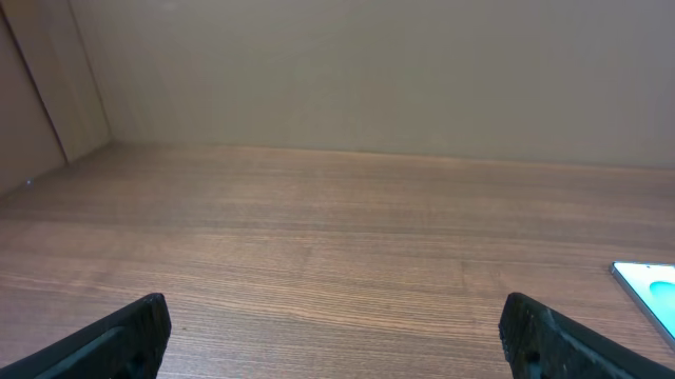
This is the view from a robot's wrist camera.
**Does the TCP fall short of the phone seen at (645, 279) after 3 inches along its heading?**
Yep.

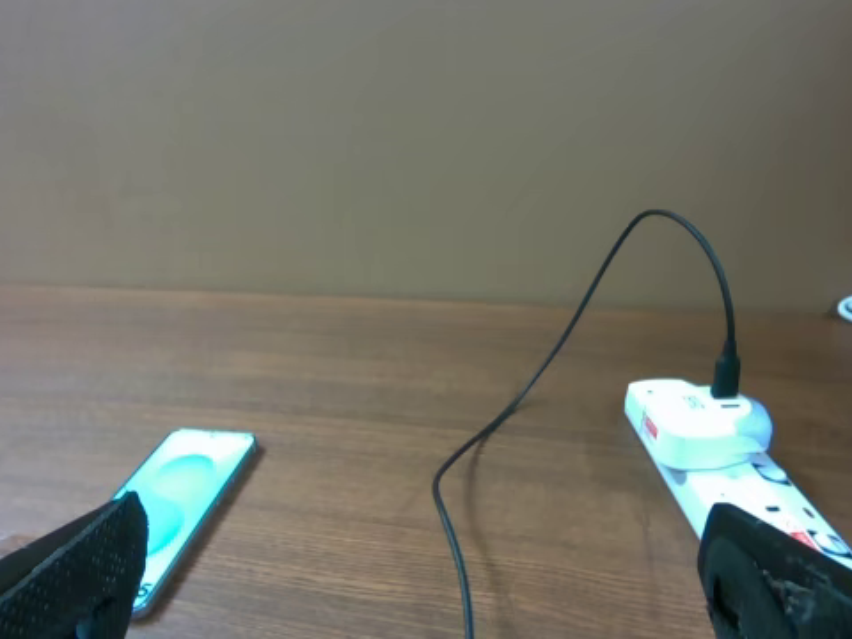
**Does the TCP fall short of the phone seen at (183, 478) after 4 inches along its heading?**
Yep.

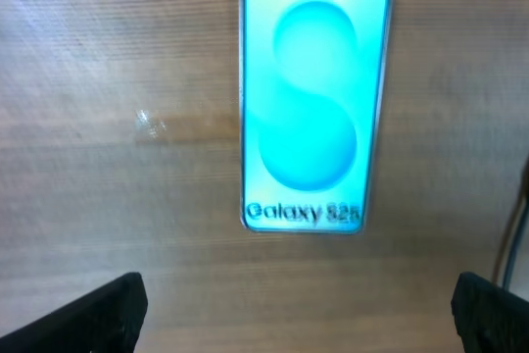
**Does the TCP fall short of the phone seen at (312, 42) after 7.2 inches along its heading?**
Nope.

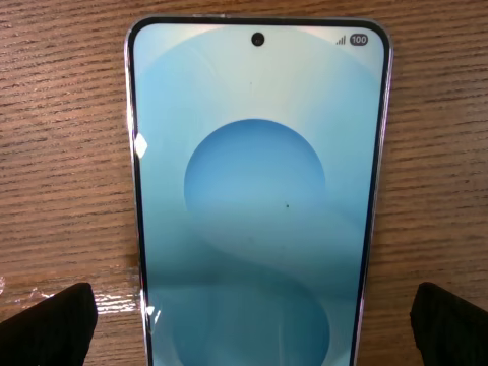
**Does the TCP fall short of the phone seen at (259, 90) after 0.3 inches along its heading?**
Yep.

